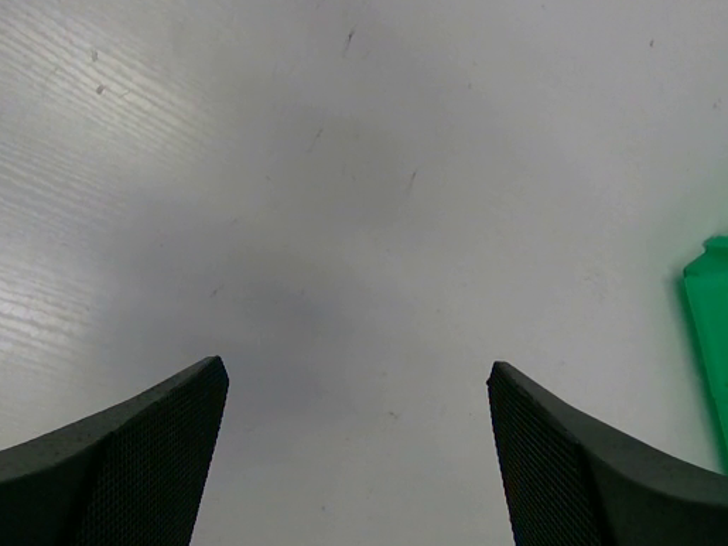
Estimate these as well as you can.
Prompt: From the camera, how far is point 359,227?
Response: about 33.6 cm

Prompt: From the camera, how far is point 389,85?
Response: about 32.7 cm

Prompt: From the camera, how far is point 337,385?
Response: about 34.8 cm

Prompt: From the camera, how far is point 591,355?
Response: about 42.1 cm

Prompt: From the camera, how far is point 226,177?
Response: about 30.4 cm

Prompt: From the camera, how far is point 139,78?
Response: about 28.1 cm

